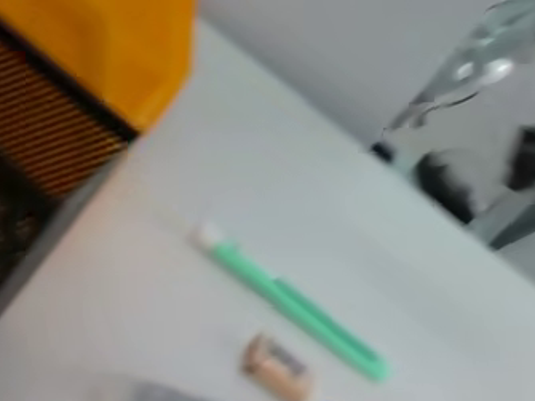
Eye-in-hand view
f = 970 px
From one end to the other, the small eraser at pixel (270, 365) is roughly 3.5 centimeters.
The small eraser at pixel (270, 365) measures 2.0 centimeters across.
